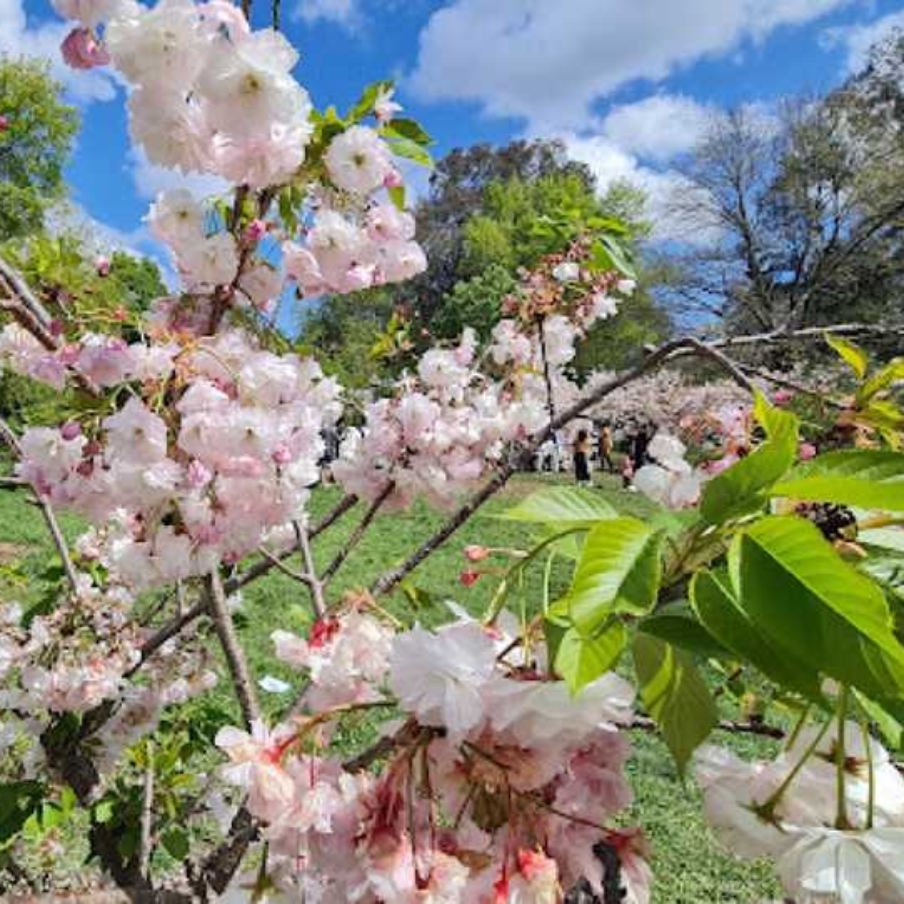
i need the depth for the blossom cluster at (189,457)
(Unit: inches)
~27.5 in.
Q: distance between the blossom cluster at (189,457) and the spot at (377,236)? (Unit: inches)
~10.1 in.
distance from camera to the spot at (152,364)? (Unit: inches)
~26.7 in.
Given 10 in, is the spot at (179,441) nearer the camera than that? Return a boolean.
False
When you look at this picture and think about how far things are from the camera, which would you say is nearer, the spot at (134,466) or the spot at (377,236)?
The spot at (134,466).
